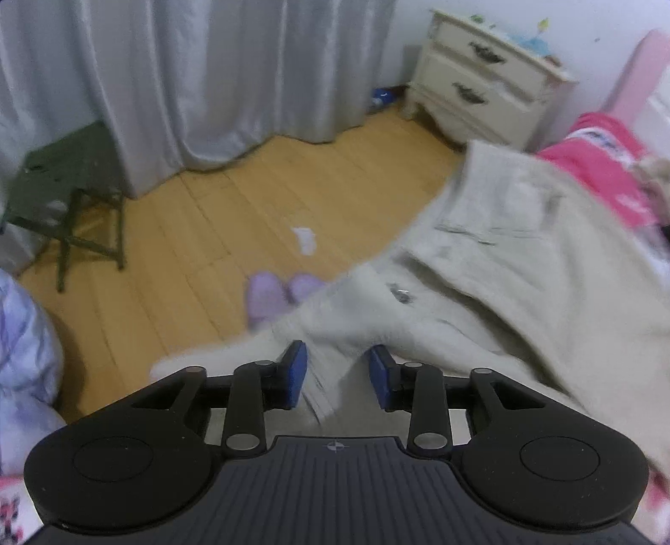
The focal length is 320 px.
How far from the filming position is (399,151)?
1091 mm

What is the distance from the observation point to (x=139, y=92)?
603 mm

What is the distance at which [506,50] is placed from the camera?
72.9cm

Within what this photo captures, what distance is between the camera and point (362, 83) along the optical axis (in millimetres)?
977

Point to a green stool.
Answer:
(64, 183)

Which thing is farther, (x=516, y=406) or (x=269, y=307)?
(x=269, y=307)

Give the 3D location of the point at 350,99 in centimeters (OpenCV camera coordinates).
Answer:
(5.5, -60.8, 100.3)

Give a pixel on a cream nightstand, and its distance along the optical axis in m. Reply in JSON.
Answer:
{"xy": [480, 81], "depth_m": 0.875}

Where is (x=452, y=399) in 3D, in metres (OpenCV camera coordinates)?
(0.036, 0.039, 0.087)

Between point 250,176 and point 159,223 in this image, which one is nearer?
point 159,223

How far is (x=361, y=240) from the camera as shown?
0.849 meters

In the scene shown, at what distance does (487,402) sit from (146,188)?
39.99 inches

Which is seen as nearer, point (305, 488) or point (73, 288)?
point (305, 488)

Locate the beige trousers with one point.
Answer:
(505, 285)

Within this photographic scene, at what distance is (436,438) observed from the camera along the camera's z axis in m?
0.061

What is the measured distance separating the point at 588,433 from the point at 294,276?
28.54 inches

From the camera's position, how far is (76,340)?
57.4 cm

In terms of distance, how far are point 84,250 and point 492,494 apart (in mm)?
998

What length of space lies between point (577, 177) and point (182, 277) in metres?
0.831

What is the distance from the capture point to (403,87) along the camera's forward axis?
126.1 cm
